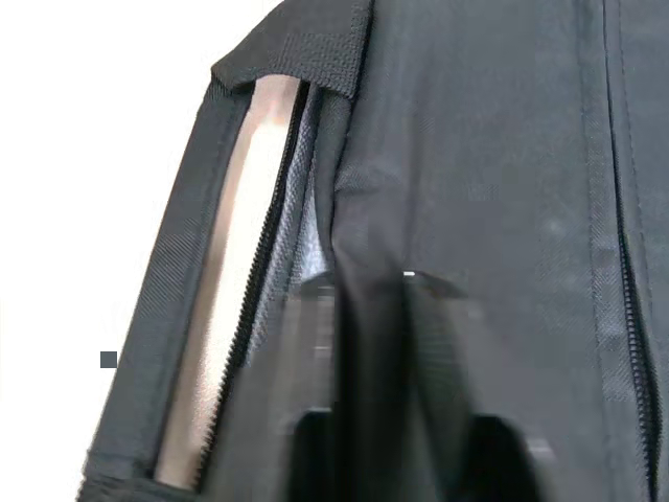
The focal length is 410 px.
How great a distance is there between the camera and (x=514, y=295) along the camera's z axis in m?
0.113

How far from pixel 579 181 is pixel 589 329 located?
4.6 centimetres

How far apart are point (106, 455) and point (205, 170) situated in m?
0.067

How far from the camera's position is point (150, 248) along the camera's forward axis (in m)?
0.095

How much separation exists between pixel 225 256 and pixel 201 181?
22 millimetres

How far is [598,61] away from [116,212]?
16.6 centimetres

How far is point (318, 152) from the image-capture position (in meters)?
0.104

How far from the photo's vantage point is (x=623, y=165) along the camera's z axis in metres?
0.130

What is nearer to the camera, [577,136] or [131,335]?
[131,335]

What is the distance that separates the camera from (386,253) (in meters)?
0.104

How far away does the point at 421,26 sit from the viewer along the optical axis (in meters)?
0.130

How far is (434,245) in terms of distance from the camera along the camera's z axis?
0.112 m

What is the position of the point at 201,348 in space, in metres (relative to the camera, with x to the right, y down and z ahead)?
(-0.030, 0.022, 0.094)

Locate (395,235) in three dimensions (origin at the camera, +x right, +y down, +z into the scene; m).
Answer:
(0.016, -0.004, 0.107)

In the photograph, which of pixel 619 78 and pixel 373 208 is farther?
pixel 619 78

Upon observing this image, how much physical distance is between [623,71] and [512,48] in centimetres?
4.3

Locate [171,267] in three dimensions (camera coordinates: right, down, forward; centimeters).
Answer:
(-4.0, 0.4, 10.1)

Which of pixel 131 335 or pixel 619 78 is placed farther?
pixel 619 78

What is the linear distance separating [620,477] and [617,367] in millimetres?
27

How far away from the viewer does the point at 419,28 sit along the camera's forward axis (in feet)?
0.419

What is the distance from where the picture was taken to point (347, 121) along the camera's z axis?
0.357 feet
